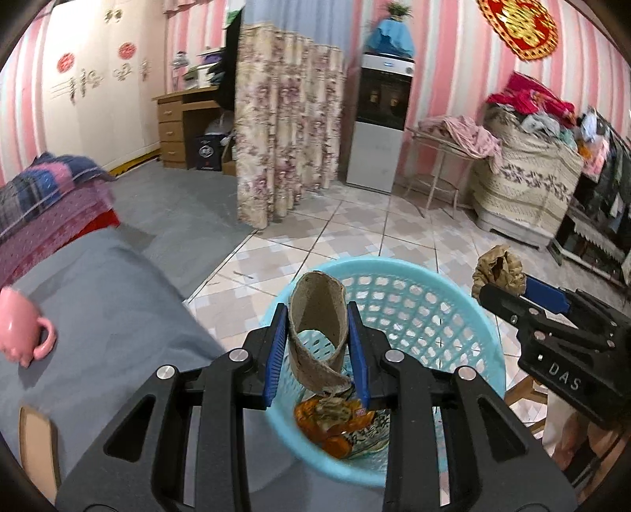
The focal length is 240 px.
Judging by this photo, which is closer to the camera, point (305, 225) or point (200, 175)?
point (305, 225)

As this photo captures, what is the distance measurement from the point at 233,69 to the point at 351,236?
126.9 cm

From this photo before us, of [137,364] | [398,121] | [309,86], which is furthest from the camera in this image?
[398,121]

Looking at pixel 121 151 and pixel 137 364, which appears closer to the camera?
pixel 137 364

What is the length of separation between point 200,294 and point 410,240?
1.074 meters

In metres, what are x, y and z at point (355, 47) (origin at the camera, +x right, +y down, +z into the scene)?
(0.313, -1.604, 1.403)

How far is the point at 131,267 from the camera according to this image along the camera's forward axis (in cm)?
25.4

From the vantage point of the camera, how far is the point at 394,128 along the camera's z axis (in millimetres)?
1453

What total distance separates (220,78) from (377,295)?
1.839 metres

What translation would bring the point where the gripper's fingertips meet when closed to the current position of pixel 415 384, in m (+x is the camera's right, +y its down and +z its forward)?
(0.029, 0.005, -0.071)

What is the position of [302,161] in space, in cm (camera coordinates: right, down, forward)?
(-7.0, -47.4, 123.3)

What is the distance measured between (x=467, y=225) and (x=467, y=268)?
0.560 meters

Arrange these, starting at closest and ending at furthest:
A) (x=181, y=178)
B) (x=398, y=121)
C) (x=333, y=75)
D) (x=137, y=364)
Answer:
1. (x=137, y=364)
2. (x=333, y=75)
3. (x=398, y=121)
4. (x=181, y=178)

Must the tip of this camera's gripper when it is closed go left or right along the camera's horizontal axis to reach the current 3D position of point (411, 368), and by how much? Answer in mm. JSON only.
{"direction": "right", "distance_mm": 31}

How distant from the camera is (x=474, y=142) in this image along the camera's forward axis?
1.092 metres

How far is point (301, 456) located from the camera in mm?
119

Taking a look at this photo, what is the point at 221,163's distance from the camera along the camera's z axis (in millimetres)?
1855

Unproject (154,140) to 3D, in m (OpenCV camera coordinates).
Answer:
(-1.884, -1.293, 2.168)

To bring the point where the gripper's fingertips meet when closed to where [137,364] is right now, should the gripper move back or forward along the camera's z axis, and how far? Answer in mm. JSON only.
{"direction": "forward", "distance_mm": 27}

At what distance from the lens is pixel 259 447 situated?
0.130 m

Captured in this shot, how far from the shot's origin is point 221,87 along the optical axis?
1281 millimetres

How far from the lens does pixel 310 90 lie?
1049 millimetres

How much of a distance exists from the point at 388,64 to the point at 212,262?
159.7 cm

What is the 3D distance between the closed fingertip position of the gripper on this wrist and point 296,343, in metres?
0.029

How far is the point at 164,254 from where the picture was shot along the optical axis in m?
1.020

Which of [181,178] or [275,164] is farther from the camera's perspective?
[181,178]

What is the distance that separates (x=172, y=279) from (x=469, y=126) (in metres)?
1.810
